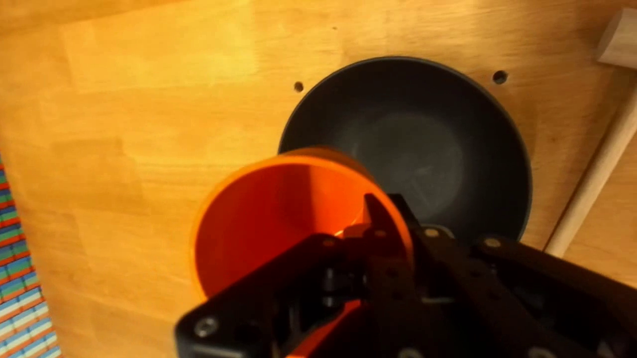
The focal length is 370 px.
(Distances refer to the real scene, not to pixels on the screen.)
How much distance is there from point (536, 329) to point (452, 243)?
47 mm

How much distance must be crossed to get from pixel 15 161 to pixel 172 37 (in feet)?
1.255

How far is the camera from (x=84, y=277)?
570mm

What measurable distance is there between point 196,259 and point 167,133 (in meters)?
0.310

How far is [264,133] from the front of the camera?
1.180 ft

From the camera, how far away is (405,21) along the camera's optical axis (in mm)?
278

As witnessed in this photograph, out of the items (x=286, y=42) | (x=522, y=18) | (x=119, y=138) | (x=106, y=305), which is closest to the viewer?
(x=522, y=18)

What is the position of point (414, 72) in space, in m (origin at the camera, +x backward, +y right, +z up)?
(-0.236, 0.061, 0.070)

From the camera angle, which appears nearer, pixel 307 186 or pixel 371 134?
pixel 307 186

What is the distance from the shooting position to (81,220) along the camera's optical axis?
531mm

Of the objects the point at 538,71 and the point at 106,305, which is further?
the point at 106,305

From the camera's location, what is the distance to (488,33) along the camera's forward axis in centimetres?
25.6

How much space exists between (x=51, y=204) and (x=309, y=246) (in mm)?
591

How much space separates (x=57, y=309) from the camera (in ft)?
2.088

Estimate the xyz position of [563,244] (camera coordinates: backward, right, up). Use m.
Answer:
(-0.261, 0.173, -0.045)

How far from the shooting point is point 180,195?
0.433 meters

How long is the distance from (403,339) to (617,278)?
0.276 metres

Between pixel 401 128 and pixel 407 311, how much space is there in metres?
0.230

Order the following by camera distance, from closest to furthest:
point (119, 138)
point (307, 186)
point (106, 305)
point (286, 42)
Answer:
point (307, 186) < point (286, 42) < point (119, 138) < point (106, 305)

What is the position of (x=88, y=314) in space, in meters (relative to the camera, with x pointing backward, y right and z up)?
(-0.596, -0.377, -0.219)

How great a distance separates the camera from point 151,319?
1.724 ft

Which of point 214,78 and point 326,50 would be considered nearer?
point 326,50

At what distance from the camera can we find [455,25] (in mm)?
264
